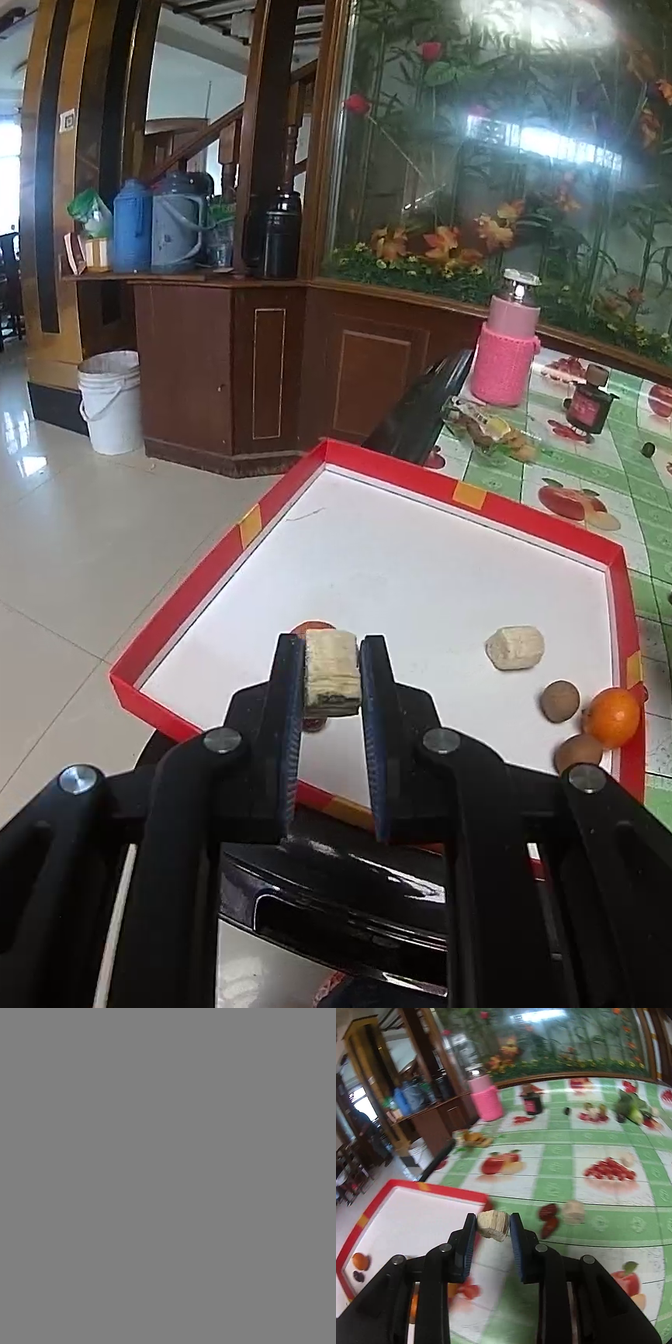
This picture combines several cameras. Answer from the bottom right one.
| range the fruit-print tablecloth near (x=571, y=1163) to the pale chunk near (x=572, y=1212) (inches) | 4 |
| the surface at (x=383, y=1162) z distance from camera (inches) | 110 |
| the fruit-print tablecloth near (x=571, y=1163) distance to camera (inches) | 10 |
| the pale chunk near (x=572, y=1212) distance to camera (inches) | 6 |
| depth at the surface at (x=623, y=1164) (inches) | 8 |
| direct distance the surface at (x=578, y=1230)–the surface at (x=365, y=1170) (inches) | 140 |
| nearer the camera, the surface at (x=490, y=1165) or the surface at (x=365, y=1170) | surface at (x=490, y=1165) |
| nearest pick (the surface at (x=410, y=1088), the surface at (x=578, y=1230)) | surface at (x=578, y=1230) |
